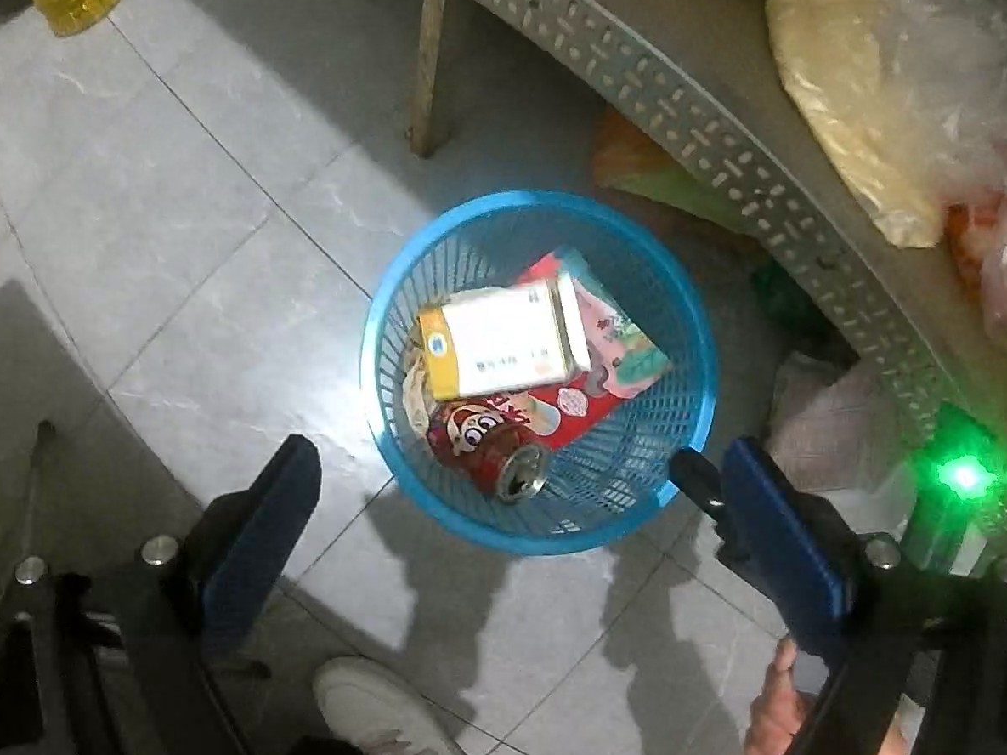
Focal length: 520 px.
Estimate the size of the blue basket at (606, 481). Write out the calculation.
Real size ≈ 25.7 cm
Edge pixels: (539, 192), (539, 553)
Size in pixels = 553 − 192 = 361 px
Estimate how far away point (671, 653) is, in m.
0.513
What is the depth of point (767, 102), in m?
0.249
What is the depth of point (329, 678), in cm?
40.6
